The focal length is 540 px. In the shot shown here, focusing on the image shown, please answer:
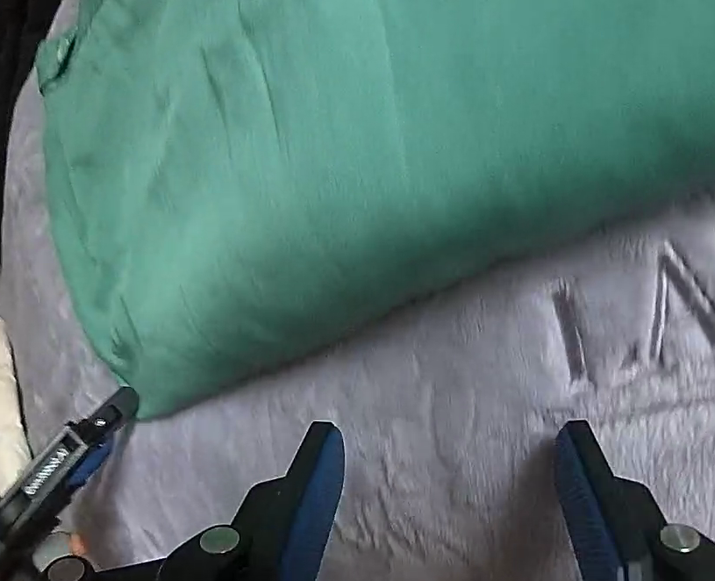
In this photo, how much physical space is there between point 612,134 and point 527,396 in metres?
0.075

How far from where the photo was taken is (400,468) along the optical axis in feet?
0.576

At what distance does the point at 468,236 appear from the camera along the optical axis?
129 mm

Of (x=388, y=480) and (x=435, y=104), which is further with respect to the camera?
(x=388, y=480)

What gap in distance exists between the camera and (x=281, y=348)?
0.200 m

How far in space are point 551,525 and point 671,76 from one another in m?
0.120

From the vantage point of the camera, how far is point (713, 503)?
0.328 feet

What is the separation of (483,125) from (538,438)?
0.084 meters

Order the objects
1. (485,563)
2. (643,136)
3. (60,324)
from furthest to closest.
1. (60,324)
2. (485,563)
3. (643,136)

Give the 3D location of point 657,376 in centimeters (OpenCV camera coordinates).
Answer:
(7.1, 2.1, 11.4)

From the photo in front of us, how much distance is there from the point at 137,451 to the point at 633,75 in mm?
352

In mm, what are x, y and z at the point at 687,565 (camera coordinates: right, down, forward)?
(48, 42, 63)

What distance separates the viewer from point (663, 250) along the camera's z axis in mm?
112

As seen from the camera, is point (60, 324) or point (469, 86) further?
point (60, 324)

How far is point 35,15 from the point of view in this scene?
403 millimetres

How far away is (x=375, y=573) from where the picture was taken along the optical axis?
0.610 ft

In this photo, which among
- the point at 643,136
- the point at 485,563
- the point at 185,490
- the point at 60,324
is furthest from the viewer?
the point at 60,324

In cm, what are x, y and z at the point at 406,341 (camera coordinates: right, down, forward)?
(1.6, 1.6, 17.2)

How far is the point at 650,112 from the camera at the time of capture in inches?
3.71

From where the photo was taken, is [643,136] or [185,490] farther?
[185,490]

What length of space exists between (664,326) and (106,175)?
30.2cm

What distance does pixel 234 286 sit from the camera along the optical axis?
18.6 cm

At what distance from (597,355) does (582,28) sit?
0.080m
